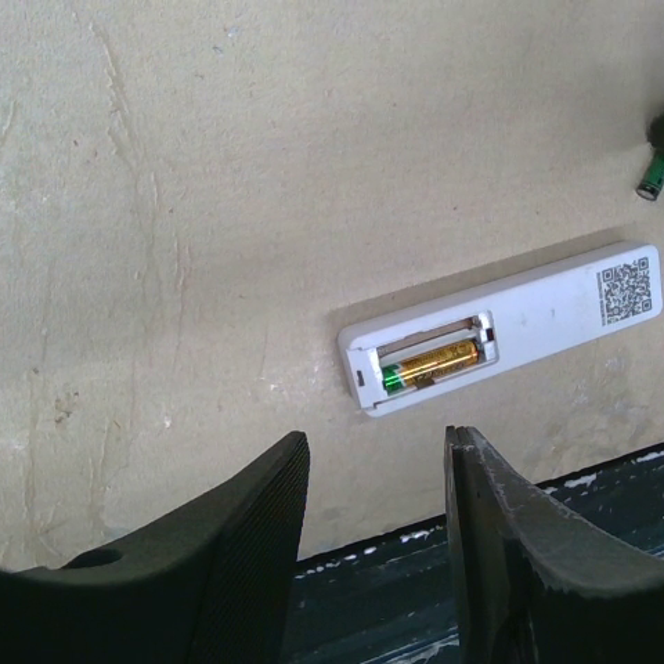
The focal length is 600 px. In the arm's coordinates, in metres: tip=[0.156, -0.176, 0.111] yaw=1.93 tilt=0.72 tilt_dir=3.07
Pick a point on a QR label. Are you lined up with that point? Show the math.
QR label: at (624, 280)
Spot straight below the gripper: (308, 349)
Gap right in the picture: about 0.137 m
Gap up in the picture: about 0.027 m
Picture right, in the arm's axes = (cos(yaw), sin(yaw)) = (cos(1.93), sin(1.93)) = (-0.352, 0.936)
Picture up, in the arm's axes = (-sin(yaw), cos(yaw)) = (-0.936, -0.352)
Move = gap right * picture right + gap up * picture up = 0.137 * (-0.352, 0.936) + 0.027 * (-0.936, -0.352) = (-0.073, 0.119) m
Goal = tip + move = (0.156, -0.176) + (-0.073, 0.119) = (0.083, -0.057) m
Length of the move = sqrt((-0.073)^2 + 0.119^2) = 0.140 m
Lined up (within 0.02 m)? 0.140 >= 0.02, so no
